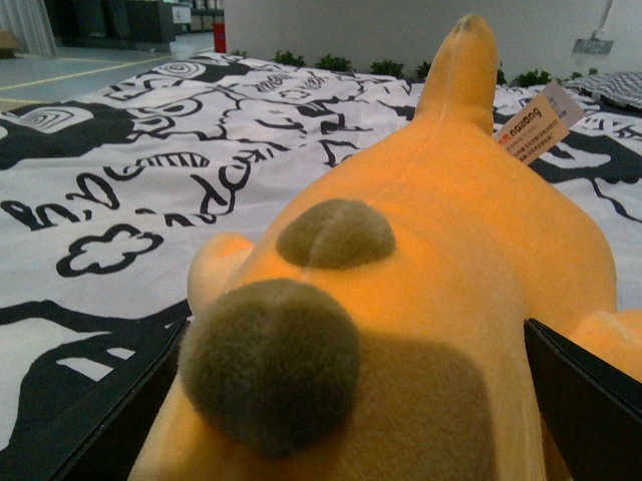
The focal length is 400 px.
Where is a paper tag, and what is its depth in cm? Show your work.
Pixel: (537, 121)
Edges: (524, 108), (557, 142)
Span in the image = √((557 - 524)² + (142 - 108)²) = 47 px
True span ≈ 2.2 cm
Depth = focal length × true span / span in the image = 400 × 2.2 / 47 = 18.7 cm
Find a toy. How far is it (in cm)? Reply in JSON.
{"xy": [422, 291], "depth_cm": 7.6}
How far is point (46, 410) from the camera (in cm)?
17.1
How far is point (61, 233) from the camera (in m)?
0.30
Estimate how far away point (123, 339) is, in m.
0.21
